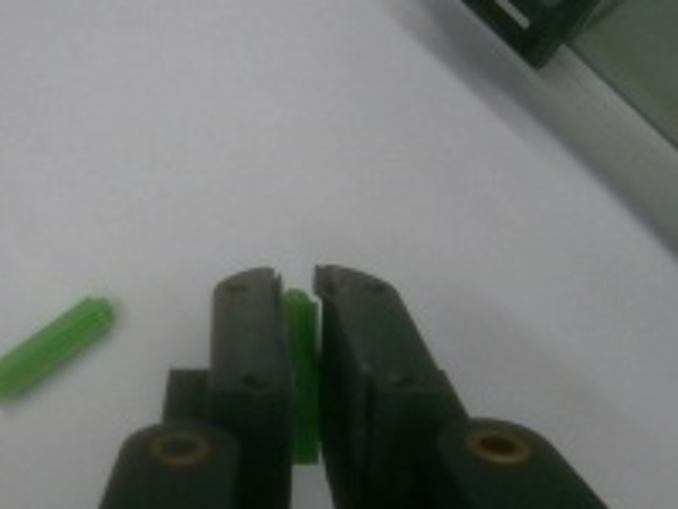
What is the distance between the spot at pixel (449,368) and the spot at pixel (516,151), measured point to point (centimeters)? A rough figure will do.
4 centimeters
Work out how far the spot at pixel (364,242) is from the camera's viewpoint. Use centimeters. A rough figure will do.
14 centimeters
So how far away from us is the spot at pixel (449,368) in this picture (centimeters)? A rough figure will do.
13 centimeters
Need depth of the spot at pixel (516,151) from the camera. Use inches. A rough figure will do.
6 inches
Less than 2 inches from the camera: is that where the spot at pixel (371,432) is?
No
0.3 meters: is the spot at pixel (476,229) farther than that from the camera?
No
